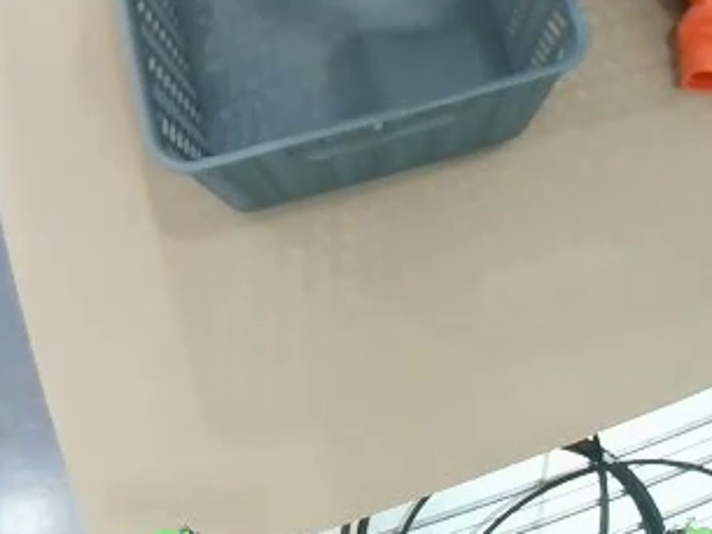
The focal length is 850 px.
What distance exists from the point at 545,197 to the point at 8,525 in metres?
1.254

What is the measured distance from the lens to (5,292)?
4.757 ft

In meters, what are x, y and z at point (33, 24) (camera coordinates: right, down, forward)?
(-0.229, -0.171, 0.554)

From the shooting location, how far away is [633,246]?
1.646 ft

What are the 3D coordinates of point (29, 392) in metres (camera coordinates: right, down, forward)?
(-0.582, 0.222, 1.420)

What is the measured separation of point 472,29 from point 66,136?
10.85 inches

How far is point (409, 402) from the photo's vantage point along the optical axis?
19.51 inches

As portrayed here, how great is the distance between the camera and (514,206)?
1.675 ft

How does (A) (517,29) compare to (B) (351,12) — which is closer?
(A) (517,29)

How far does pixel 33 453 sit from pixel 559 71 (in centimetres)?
128.3

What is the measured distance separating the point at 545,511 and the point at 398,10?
1.255 feet

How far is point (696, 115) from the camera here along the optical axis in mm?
512

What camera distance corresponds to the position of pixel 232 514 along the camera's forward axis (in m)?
0.491

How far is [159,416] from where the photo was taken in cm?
50.4

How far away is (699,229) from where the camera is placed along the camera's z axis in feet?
1.642

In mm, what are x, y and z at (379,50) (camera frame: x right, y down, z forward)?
(14, -138, 527)

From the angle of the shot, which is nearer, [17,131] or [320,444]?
[320,444]

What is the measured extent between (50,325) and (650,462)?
0.447 metres

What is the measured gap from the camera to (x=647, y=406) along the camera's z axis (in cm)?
48.6

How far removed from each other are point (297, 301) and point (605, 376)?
191 millimetres
